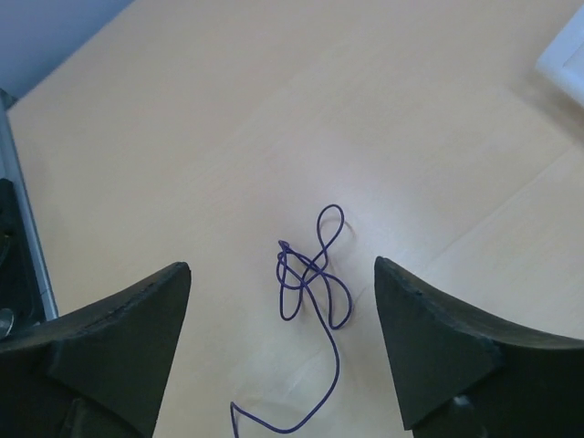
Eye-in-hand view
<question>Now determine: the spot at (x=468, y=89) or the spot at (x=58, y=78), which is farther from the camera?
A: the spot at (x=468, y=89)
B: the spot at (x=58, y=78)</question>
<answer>B</answer>
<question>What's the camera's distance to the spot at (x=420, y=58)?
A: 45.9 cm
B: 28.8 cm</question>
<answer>B</answer>
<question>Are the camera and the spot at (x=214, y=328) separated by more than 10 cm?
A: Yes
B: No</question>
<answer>A</answer>
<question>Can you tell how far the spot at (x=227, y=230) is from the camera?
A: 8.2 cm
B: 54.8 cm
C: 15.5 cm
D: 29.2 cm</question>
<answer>D</answer>
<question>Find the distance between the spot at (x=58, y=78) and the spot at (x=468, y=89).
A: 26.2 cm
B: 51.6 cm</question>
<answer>B</answer>
